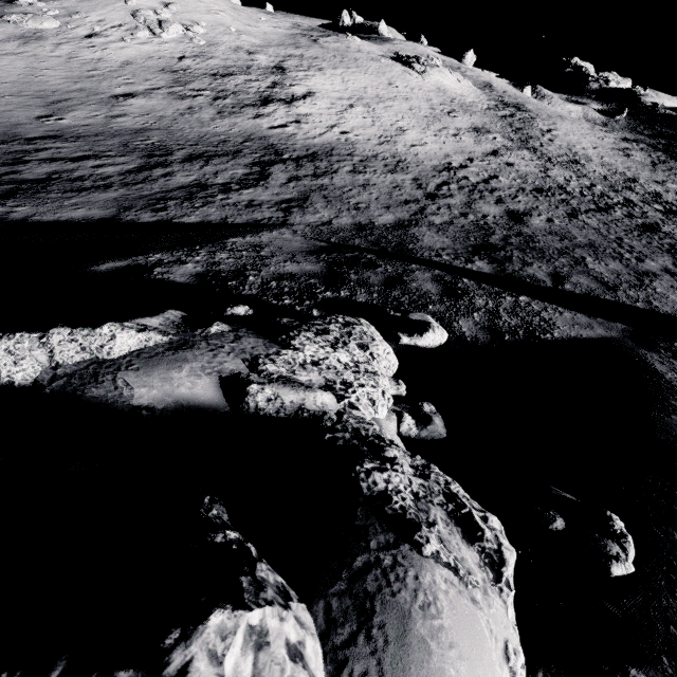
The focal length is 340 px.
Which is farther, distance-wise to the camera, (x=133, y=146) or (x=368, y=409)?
(x=133, y=146)

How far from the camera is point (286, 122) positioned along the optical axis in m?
18.0

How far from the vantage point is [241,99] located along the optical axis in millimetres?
19094

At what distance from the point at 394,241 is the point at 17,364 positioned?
7706mm

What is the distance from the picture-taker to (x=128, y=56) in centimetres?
2080

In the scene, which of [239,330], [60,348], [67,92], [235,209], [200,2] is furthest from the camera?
[200,2]

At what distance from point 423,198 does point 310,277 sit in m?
8.75

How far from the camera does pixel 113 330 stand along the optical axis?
2.13 m

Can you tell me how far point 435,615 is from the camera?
100 centimetres

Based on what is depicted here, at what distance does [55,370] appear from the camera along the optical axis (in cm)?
199

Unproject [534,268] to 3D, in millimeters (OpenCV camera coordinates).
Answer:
(4610, -1653, 7953)

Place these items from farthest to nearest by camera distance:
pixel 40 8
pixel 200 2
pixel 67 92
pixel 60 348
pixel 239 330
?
pixel 200 2, pixel 40 8, pixel 67 92, pixel 239 330, pixel 60 348

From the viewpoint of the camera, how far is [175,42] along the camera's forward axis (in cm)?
2347

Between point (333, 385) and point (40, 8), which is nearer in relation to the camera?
point (333, 385)

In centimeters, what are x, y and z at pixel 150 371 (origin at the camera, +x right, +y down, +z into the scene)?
(-112, 20, 202)

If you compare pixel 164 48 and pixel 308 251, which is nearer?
pixel 308 251

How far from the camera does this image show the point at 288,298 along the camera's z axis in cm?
478

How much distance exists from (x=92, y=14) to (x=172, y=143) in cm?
1992

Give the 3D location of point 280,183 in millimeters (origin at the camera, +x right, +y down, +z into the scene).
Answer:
(-2032, -5462, 11930)

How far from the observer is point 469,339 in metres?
4.67

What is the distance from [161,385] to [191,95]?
2224 cm

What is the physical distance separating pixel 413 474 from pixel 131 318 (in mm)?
2170

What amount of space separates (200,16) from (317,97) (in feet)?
47.6
